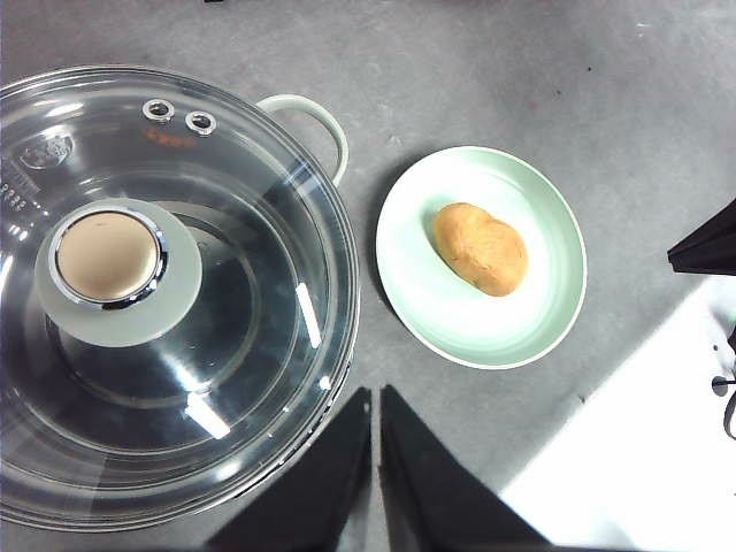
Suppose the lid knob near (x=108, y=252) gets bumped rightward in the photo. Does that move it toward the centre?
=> Yes
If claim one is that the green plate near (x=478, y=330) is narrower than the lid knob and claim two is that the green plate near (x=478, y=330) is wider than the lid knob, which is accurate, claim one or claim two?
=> Claim two
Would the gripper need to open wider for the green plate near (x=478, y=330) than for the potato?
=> Yes
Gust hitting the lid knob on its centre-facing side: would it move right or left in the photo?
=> Left
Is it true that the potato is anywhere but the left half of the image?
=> Yes
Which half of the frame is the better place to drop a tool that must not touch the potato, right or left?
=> Left
